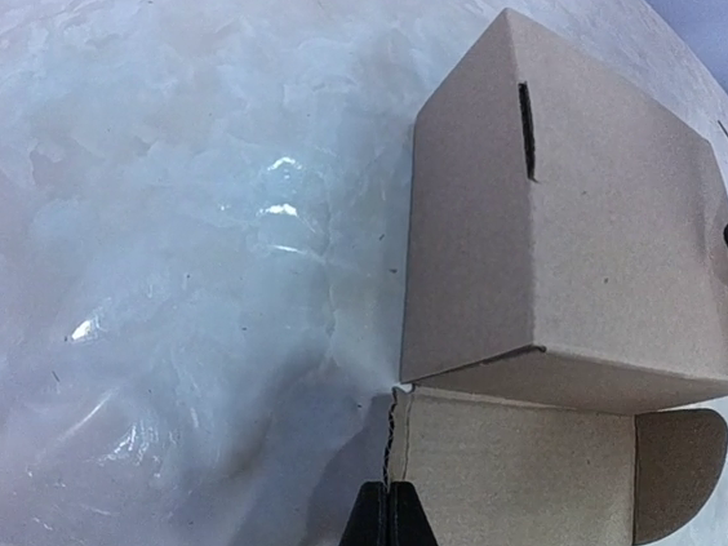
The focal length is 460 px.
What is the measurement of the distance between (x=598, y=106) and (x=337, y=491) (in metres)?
0.129

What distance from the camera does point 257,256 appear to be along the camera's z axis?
12.9cm

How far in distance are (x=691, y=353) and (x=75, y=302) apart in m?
0.163

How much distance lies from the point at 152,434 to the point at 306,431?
0.135 ft

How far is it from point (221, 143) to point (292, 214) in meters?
0.033

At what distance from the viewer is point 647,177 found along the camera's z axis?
4.28 inches

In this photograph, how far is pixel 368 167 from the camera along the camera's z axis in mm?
154

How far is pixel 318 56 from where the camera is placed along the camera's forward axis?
164 millimetres

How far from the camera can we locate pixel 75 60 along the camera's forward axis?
128mm

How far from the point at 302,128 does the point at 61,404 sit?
11.4 centimetres

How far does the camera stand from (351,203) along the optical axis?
0.480 ft

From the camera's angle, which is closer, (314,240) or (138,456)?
(138,456)

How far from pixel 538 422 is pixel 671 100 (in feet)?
0.994

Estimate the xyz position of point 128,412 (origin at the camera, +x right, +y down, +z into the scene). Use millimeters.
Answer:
(-60, 35, 103)

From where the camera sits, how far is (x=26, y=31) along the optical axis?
12.3 cm

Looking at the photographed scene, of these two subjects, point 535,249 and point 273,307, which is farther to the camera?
point 273,307

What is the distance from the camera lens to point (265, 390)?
11.7 cm

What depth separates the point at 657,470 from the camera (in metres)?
0.139

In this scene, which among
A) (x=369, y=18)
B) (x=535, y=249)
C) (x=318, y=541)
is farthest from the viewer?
(x=369, y=18)

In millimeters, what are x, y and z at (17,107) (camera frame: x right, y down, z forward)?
(-116, -55, 115)

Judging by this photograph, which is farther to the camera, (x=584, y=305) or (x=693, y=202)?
(x=693, y=202)

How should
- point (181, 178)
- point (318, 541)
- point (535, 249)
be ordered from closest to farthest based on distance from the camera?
point (535, 249), point (318, 541), point (181, 178)

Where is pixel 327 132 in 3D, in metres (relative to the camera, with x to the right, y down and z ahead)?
(-0.013, -0.049, 0.153)
